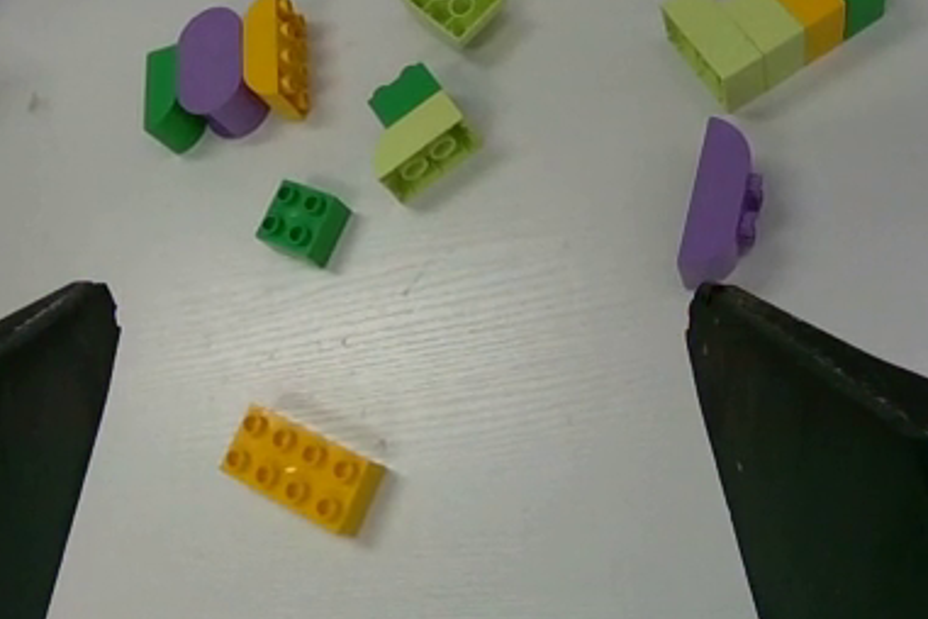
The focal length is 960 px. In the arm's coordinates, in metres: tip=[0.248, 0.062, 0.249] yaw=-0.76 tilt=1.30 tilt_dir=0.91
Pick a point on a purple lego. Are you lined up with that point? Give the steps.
Purple lego: at (727, 196)
Where the gripper would land if it went straight down: (635, 485)
Error right in the image ≈ 0.049 m
Error up in the image ≈ 0.100 m
Image right, in the arm's axes = (cos(yaw), sin(yaw)) = (cos(-0.76), sin(-0.76)) = (0.725, -0.689)
Image up, in the arm's axes = (-sin(yaw), cos(yaw)) = (0.689, 0.725)
Move = error right × image right + error up × image up = 0.049 × (0.725, -0.689) + 0.100 × (0.689, 0.725) = (0.104, 0.039) m
Target = tip + move = (0.248, 0.062) + (0.104, 0.039) = (0.352, 0.101) m
Length of the move = √(0.104² + 0.039²) = 0.111 m
Lined up (within 0.02 m)? 0.111 ≥ 0.02, so no
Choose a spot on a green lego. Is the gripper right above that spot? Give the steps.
Green lego: at (456, 3)
Where the gripper would land if it went straight down: (635, 485)
Error right in the image ≈ -0.060 m
Error up in the image ≈ 0.222 m
Image right, in the arm's axes = (cos(yaw), sin(yaw)) = (cos(-0.76), sin(-0.76)) = (0.725, -0.689)
Image up, in the arm's axes = (-sin(yaw), cos(yaw)) = (0.689, 0.725)
Move = error right × image right + error up × image up = -0.060 × (0.725, -0.689) + 0.222 × (0.689, 0.725) = (0.109, 0.202) m
Target = tip + move = (0.248, 0.062) + (0.109, 0.202) = (0.357, 0.264) m
Length of the move = √(0.109² + 0.202²) = 0.230 m
Lined up (within 0.02 m)? 0.230 ≥ 0.02, so no
